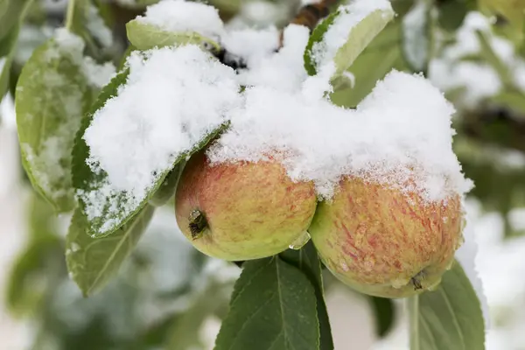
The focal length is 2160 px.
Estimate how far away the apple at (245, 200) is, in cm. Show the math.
Edges: (174, 206), (316, 206)
True size ≈ 5.6 cm
Size in pixels = 316 − 174 = 142 px
Distance from the camera = focal length × true size ÷ size in pixels = 2160 × 5.6 ÷ 142 = 85.2 cm
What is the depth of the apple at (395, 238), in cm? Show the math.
Edges: (308, 231), (462, 231)
True size ≈ 6.1 cm
Size in pixels = 462 − 308 = 154 px
Distance from the camera = focal length × true size ÷ size in pixels = 2160 × 6.1 ÷ 154 = 85.6 cm
